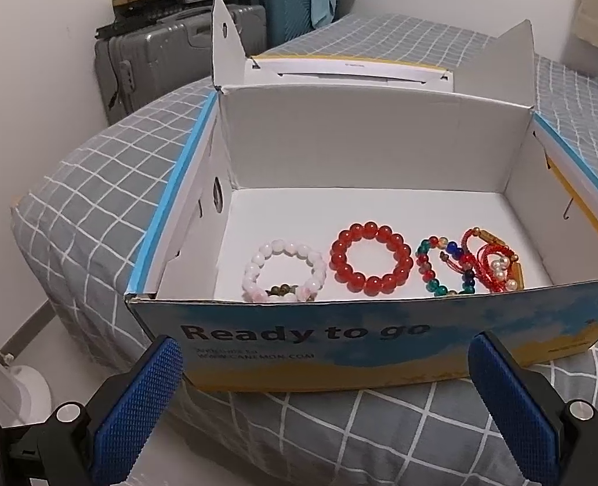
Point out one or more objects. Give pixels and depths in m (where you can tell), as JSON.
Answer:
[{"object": "red bracelet", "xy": [372, 257]}, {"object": "lid", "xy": [350, 68], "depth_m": 0.515}, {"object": "open box", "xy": [373, 336], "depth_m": 0.173}, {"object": "multicolour bracelet", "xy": [442, 267]}, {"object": "pink bracelet", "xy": [283, 269]}]

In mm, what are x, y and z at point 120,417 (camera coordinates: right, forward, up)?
(-44, 72, -42)

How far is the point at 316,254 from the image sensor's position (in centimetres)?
31.0

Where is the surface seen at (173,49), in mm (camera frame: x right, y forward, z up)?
(-291, 687, 433)

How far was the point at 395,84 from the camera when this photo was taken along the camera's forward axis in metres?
0.520

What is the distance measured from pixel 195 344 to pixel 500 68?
46.6 cm

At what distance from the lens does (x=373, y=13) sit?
1.186 meters

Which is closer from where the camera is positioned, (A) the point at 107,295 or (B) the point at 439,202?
(A) the point at 107,295

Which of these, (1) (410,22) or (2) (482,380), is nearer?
(2) (482,380)

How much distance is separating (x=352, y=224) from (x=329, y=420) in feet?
0.576

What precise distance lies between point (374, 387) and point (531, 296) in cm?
12.9

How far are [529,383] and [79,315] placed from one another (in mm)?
440

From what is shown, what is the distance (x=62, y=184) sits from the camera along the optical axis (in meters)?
0.406

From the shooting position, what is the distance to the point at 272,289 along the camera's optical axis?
286 millimetres

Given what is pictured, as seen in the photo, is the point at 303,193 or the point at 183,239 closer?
the point at 183,239

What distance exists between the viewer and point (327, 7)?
3.557 feet

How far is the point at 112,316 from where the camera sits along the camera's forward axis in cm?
31.5

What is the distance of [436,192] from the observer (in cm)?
38.5
